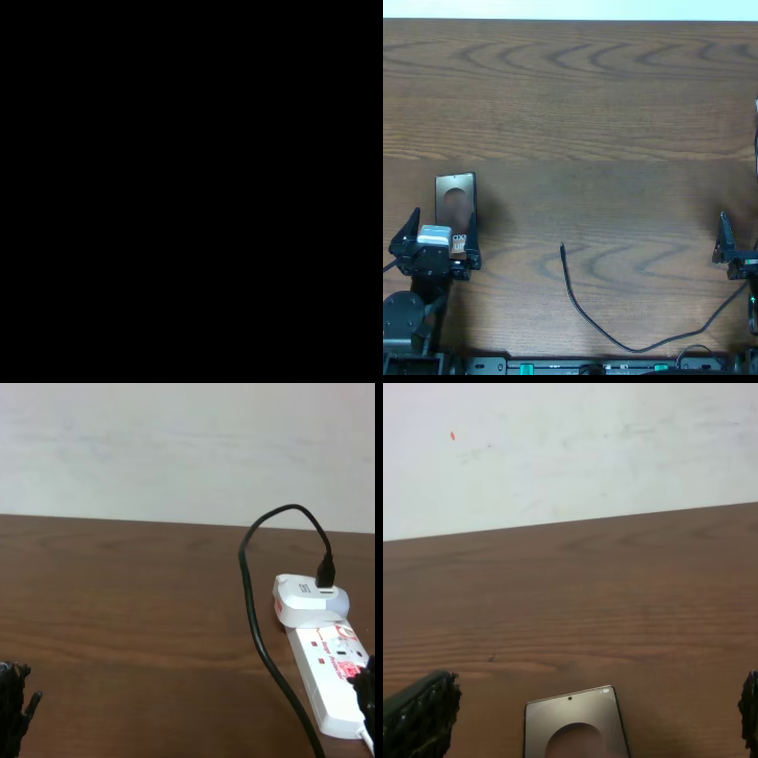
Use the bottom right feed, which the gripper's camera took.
How does the arm need to move the fingertips, in the gripper frame, to reach the phone at pixel (573,725)? Round it. -> left by 1 inch, down by 6 inches, forward by 4 inches
